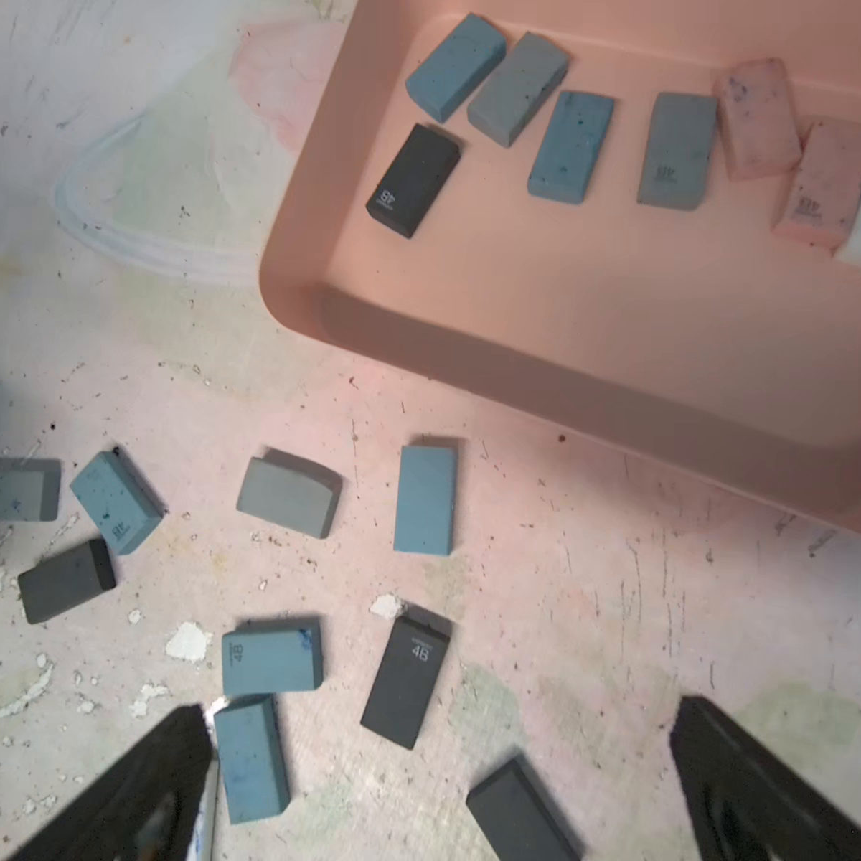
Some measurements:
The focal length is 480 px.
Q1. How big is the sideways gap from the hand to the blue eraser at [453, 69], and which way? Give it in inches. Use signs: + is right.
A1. 0.4

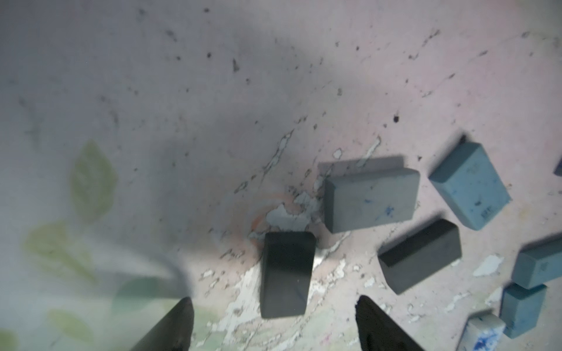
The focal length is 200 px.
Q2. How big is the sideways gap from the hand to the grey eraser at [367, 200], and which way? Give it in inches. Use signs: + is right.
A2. 1.7

